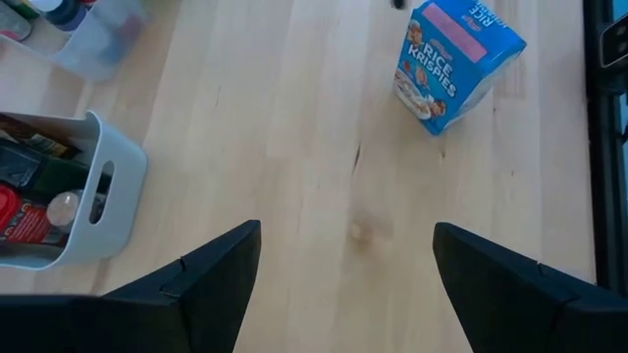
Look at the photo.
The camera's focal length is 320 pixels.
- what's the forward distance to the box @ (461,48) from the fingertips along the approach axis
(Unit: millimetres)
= 141
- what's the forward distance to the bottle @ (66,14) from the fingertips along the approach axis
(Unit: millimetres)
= 249
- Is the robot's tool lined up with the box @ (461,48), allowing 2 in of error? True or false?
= false
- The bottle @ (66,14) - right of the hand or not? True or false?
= false
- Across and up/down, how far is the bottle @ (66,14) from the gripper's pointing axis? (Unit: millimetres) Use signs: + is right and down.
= (-257, -103)
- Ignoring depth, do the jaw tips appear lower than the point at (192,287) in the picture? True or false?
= false
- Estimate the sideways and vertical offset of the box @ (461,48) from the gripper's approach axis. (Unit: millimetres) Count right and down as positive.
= (90, -66)
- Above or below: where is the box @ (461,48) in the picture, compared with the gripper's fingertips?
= above
